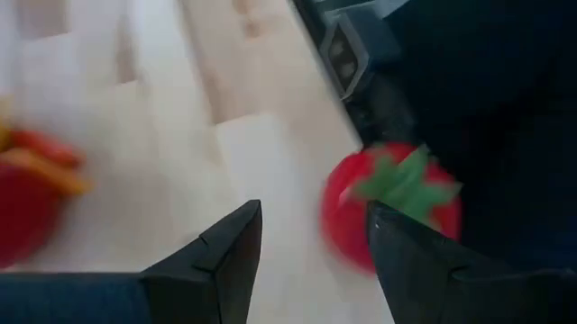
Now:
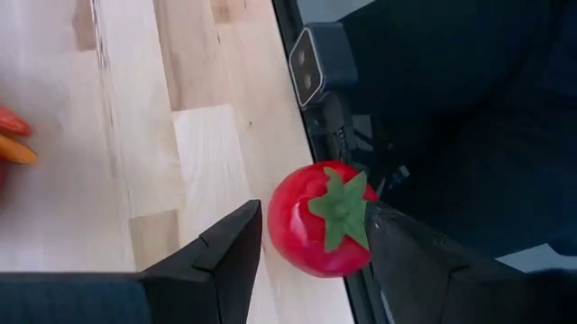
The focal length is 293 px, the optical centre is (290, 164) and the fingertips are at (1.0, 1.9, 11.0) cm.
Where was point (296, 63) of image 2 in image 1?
[332, 56]
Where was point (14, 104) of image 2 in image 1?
[64, 138]
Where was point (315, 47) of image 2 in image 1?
[354, 29]
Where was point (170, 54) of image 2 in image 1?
[206, 72]
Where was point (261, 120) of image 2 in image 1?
[302, 120]
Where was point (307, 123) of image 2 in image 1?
[353, 116]
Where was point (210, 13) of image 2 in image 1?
[240, 30]
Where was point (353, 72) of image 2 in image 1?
[397, 47]
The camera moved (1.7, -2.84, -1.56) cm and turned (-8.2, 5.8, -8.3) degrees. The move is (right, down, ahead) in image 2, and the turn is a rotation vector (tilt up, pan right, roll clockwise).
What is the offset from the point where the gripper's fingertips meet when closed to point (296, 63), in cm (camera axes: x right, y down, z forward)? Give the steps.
Match in image 1: (332, 56)
Lens distortion: small
Without the rotation = (332, 56) rotated by (8.2, -5.8, 8.3) degrees = (323, 13)
Shift in y = 13 − 63 = -50 px
Pixels from centre = 13 − 164 = -151 px
Depth = (focal length × move down − pixels from centre × move ahead) ÷ shift = (293 × (-2.84) − (-151) × (-1.56)) ÷ (-50) = (-832.12 − 235.56) ÷ (-50) = -1067.68 ÷ (-50) = 21.4 cm
Right of the camera = (x − centre x) × depth ÷ focal length = (296 − 290) × 21.4 ÷ 293 = 0.4 cm
Down from the camera = (y − centre y) × depth ÷ focal length = (63 − 164) × 21.4 ÷ 293 = -7.4 cm
Offset = (right, down, depth) − fingertips = (0.4, -7.4, 21.4) − (1.0, 1.9, 11.0) = (-0.6, -9.3, 10.4) cm
Would the fingertips close on that exact spot? no
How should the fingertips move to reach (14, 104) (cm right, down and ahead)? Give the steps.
Match in image 1: (64, 138)
Lens distortion: small
Without the rotation = (64, 138) rotated by (8.2, -5.8, 8.3) degrees = (14, 51)
Shift in y = 51 − 104 = -53 px
Pixels from centre = 51 − 164 = -113 px
Depth = (focal length × move down − pixels from centre × move ahead) ÷ shift = (293 × (-2.84) − (-113) × (-1.56)) ÷ (-53) = (-832.12 − 176.28) ÷ (-53) = -1008.4 ÷ (-53) = 19.0 cm
Right of the camera ≈ -18.1 cm
Down from the camera ≈ -3.9 cm
Offset = (right, down, depth) − fingertips = (-18.1, -3.9, 19.0) − (1.0, 1.9, 11.0) = (-19.1, -5.8, 8.0) cm
Would the fingertips close on that exact spot? no
